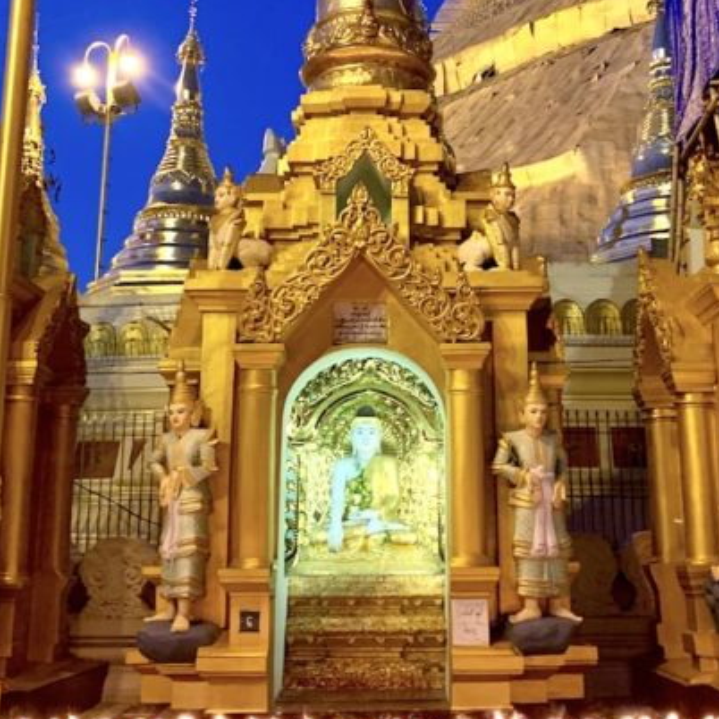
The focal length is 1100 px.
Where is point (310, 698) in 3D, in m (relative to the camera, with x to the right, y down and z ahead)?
(-0.42, 2.93, 9.76)

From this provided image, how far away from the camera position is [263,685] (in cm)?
943

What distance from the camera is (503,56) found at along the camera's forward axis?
113 ft

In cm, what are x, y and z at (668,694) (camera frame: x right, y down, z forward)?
(285, 310, 1022)

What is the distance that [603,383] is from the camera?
14.6m

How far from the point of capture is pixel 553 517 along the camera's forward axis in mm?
9426

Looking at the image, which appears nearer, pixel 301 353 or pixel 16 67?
pixel 16 67

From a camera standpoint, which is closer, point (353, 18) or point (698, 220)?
point (698, 220)

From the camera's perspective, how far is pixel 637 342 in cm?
1178

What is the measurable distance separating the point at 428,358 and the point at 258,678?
3170 millimetres

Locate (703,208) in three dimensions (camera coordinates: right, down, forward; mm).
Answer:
(3457, -1515, 10868)

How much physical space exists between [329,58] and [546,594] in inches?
276

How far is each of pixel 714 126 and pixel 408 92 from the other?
341 centimetres

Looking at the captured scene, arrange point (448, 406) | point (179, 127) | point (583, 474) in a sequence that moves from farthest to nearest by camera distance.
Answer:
point (179, 127), point (583, 474), point (448, 406)

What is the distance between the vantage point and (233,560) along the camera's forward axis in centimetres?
975

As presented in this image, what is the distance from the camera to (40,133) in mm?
21361

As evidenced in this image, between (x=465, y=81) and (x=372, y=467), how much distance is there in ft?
87.4

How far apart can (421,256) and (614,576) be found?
405 centimetres

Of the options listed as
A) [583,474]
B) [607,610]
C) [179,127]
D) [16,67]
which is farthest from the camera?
[179,127]

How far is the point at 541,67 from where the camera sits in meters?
32.4

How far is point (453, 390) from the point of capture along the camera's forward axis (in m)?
9.84

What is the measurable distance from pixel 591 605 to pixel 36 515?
5.85 metres

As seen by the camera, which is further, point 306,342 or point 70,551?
point 70,551
